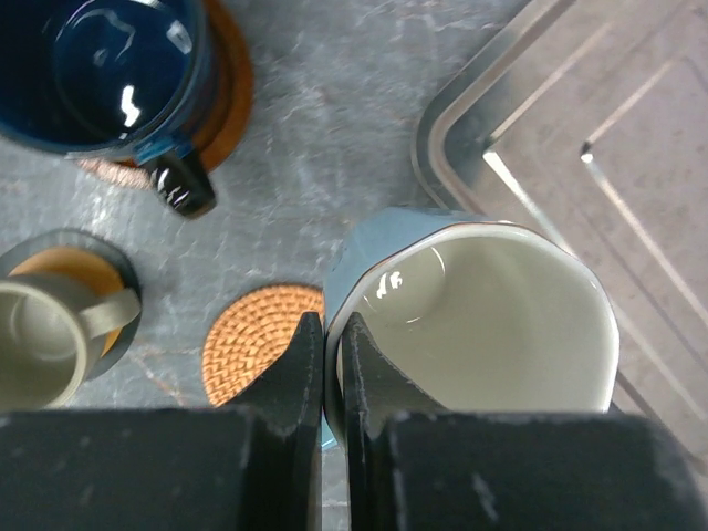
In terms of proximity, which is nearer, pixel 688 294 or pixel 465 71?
pixel 465 71

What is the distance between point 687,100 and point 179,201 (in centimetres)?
30.4

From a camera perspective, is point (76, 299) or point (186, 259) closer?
point (76, 299)

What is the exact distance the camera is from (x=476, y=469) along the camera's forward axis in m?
0.032

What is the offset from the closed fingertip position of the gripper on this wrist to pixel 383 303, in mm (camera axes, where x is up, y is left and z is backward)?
(1, -18, -55)

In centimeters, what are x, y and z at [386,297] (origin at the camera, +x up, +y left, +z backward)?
(-1.3, -1.4, -20.4)

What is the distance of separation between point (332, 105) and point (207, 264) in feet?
0.371

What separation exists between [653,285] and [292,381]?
1.009ft

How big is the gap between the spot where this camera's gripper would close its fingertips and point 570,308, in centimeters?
7.1

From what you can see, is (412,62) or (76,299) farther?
(412,62)

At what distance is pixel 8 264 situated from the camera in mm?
250

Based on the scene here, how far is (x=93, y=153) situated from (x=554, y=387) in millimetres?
174

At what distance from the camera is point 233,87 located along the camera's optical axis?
24.4cm

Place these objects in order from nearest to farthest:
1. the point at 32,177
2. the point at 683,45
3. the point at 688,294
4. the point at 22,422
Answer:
the point at 22,422, the point at 32,177, the point at 683,45, the point at 688,294

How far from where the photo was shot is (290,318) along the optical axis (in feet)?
0.905

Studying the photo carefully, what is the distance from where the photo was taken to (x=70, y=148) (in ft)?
0.537

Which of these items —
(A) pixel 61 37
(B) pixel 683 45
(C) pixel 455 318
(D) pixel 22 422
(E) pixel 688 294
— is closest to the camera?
(D) pixel 22 422

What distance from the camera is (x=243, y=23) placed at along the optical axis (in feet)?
0.816

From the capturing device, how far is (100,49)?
22.8 centimetres

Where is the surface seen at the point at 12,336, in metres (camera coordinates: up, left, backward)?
(-0.038, 0.181, -0.246)

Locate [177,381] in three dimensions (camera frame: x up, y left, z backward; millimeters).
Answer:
(-68, 104, -278)

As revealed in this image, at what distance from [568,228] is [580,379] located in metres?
0.177

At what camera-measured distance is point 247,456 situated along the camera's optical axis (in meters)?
0.033

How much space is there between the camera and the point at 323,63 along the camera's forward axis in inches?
10.20

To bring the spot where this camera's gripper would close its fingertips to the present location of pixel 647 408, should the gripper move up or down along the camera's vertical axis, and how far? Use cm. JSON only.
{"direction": "down", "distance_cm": 8.1}

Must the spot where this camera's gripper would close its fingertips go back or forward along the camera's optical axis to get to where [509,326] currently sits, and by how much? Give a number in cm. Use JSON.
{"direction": "forward", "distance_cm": 2.1}

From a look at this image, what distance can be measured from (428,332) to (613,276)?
0.585 feet
